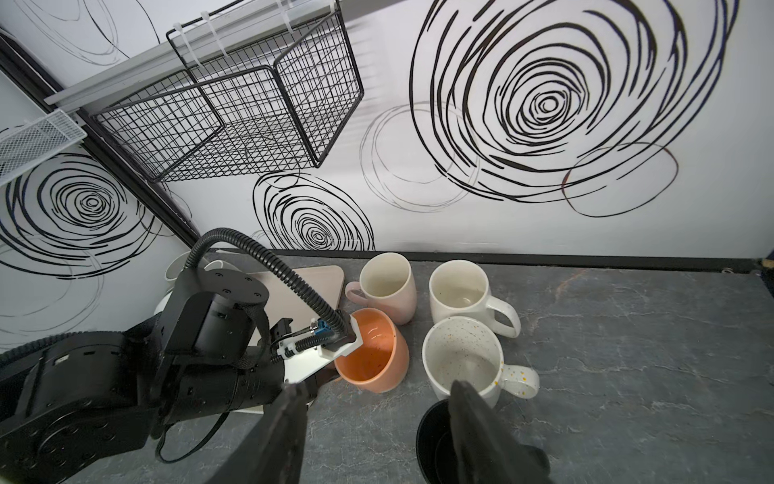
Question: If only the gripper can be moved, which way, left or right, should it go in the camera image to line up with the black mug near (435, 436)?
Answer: right

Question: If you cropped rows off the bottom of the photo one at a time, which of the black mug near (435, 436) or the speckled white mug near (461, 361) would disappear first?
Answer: the black mug

